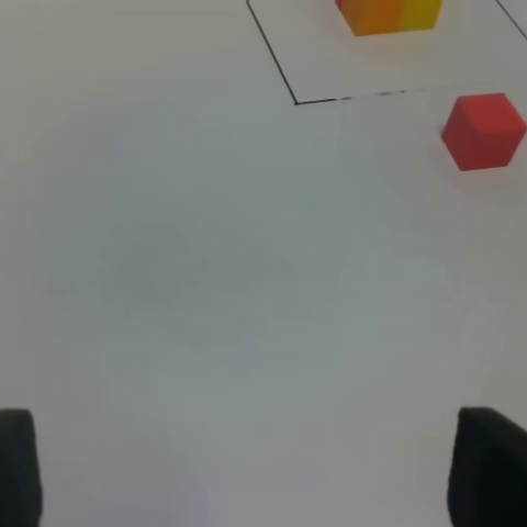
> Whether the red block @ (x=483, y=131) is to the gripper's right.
yes
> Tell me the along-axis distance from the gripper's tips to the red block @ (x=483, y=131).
The red block @ (x=483, y=131) lies ahead of the gripper tips, along the gripper axis, by 37.5 cm.
